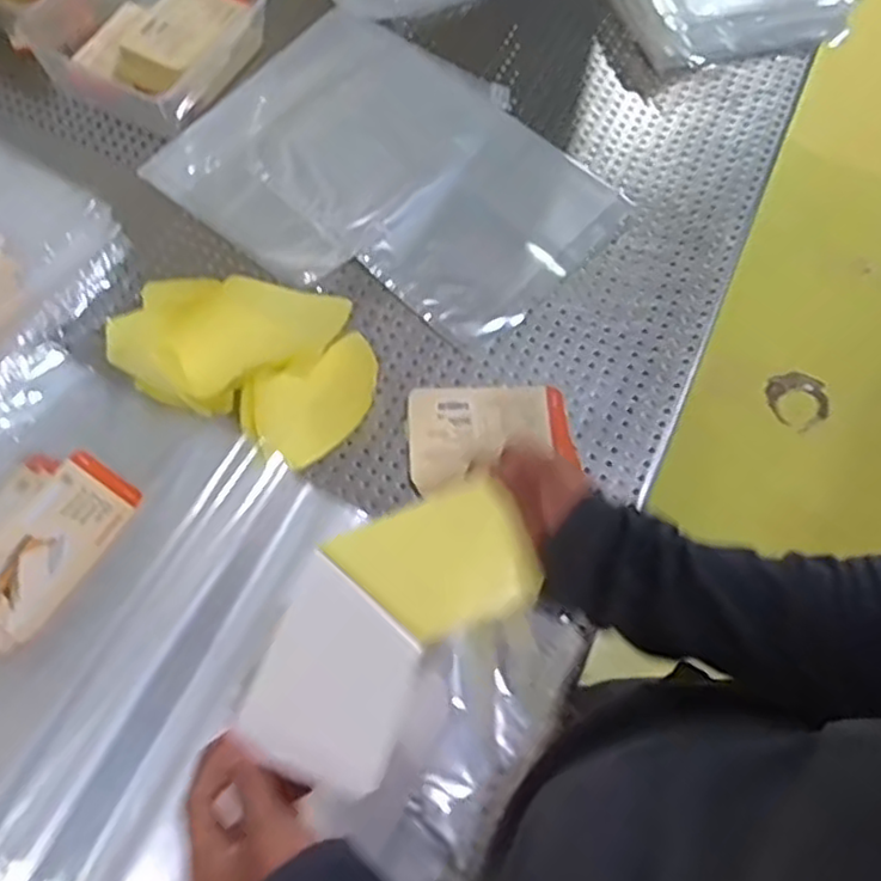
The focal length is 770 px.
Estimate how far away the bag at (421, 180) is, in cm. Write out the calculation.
Edges: (336, 32), (605, 243)
True size: about 33.6 cm
Apparent size = sqrt((605 - 336)^2 + (243 - 32)^2) = 342 px
Distance from the camera = focal length * true size / apparent size = 770 * 33.6 / 342 = 75.6 cm
